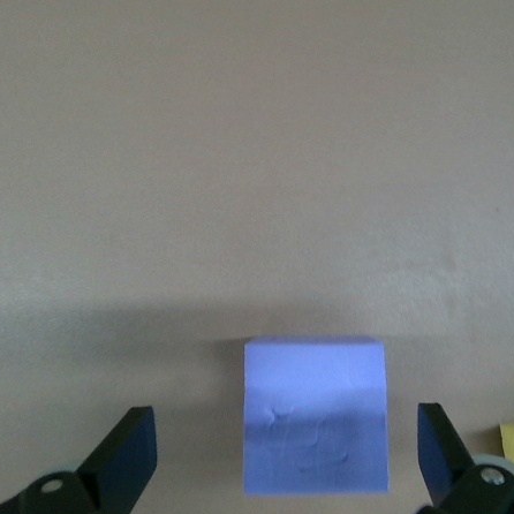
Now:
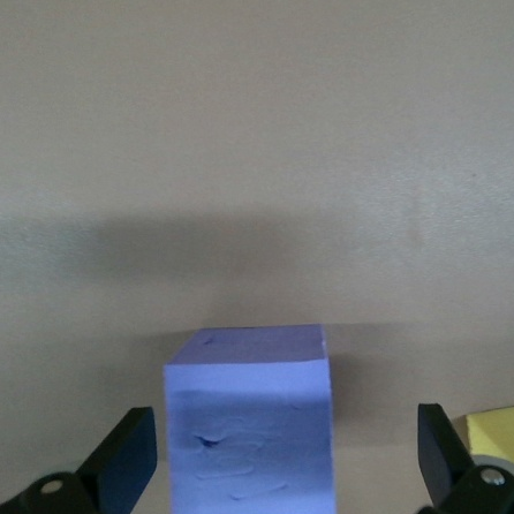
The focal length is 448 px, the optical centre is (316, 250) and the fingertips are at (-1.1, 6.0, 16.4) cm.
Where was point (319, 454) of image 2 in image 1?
[376, 429]
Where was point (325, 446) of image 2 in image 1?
[381, 423]
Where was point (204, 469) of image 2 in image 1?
[274, 441]
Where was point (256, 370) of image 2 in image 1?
[322, 352]
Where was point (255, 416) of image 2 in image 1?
[319, 393]
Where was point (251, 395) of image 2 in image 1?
[318, 374]
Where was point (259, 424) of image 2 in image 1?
[323, 400]
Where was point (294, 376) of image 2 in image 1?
[354, 356]
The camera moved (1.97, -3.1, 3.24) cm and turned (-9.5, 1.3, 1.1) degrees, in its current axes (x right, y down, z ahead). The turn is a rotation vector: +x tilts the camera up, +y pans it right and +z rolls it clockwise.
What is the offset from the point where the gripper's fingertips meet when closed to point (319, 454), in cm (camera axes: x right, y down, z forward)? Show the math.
In image 1: (376, 429)
Lens distortion: small
With the camera's turn undone = (376, 429) rotated by (9.5, -1.3, -1.1) degrees = (366, 346)
Disparity in y = 346 − 454 = -108 px
Pixels from centre = 346 − 250 = 96 px
Depth = (focal length × move down − pixels from centre × move ahead) ÷ disparity = (448 × (-3.1) − 96 × 3.24) ÷ (-108) = (-1388.8 − 311.04) ÷ (-108) = -1699.84 ÷ (-108) = 15.7 cm
Right of the camera = (x − centre x) × depth ÷ focal length = (319 − 316) × 15.7 ÷ 448 = 0.1 cm
Down from the camera = (y − centre y) × depth ÷ focal length = (454 − 250) × 15.7 ÷ 448 = 7.1 cm
Offset = (right, down, depth) − fingertips = (0.1, 7.1, 15.7) − (-1.1, 6.0, 16.4) = (1.2, 1.1, -0.7) cm
Would the fingertips close on that exact spot? maybe
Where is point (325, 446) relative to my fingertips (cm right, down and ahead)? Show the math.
In image 1: (381, 423)
Lens distortion: small
With the camera's turn undone = (381, 423) rotated by (9.5, -1.3, -1.1) degrees = (370, 341)
Disparity in y = 341 − 446 = -105 px
Pixels from centre = 341 − 250 = 91 px
Depth = (focal length × move down − pixels from centre × move ahead) ÷ disparity = (448 × (-3.1) − 91 × 3.24) ÷ (-105) = (-1388.8 − 294.84) ÷ (-105) = -1683.64 ÷ (-105) = 16.0 cm
Right of the camera = (x − centre x) × depth ÷ focal length = (325 − 316) × 16.0 ÷ 448 = 0.3 cm
Down from the camera = (y − centre y) × depth ÷ focal length = (446 − 250) × 16.0 ÷ 448 = 7.0 cm
Offset = (right, down, depth) − fingertips = (0.3, 7.0, 16.0) − (-1.1, 6.0, 16.4) = (1.4, 1.0, -0.4) cm
Would the fingertips close on that exact spot? maybe
